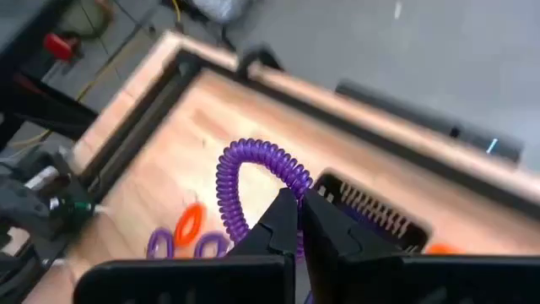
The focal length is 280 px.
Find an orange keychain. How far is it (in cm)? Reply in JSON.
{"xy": [194, 212], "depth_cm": 39.6}
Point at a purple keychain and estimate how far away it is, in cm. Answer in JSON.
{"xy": [162, 233], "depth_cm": 39.9}
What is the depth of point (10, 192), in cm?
26.2
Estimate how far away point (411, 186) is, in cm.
30.1
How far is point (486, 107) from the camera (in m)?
1.040
